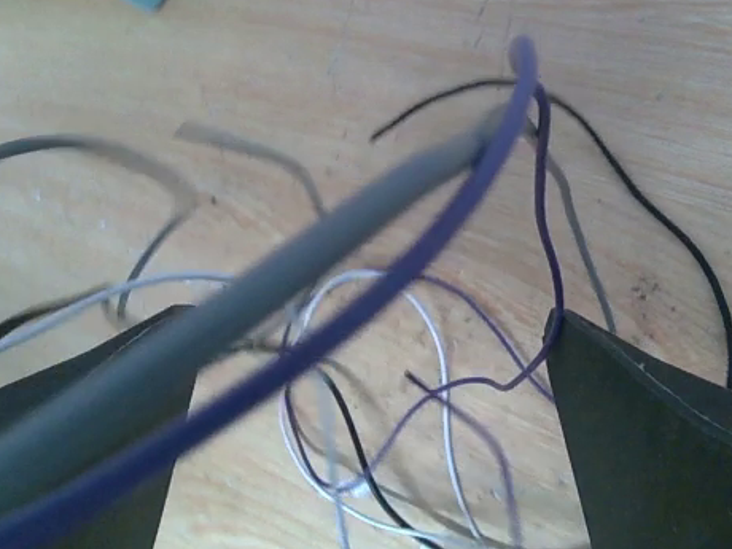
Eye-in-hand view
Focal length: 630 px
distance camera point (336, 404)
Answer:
0.255 meters
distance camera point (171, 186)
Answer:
0.303 meters
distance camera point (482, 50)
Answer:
0.251 meters
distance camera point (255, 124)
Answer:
0.289 meters
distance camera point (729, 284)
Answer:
0.206 meters
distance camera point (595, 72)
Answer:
0.232 meters
